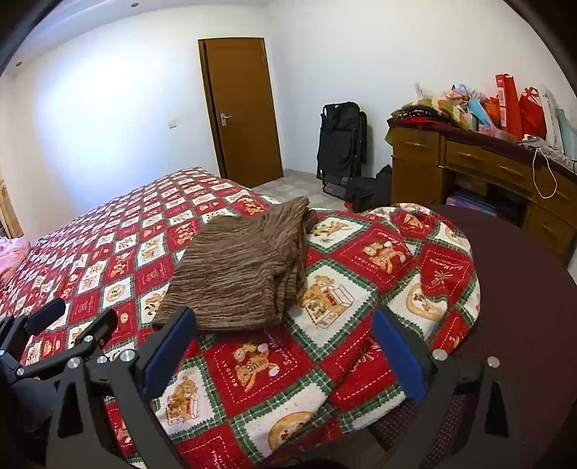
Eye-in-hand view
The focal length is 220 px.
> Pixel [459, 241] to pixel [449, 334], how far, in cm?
about 17.0 cm
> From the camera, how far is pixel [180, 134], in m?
about 2.059 m
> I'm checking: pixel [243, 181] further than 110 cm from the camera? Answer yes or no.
yes
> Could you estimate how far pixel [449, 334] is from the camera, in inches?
about 6.7 in
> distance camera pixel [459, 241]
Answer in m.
about 0.262 m
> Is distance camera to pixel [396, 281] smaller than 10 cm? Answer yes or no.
no
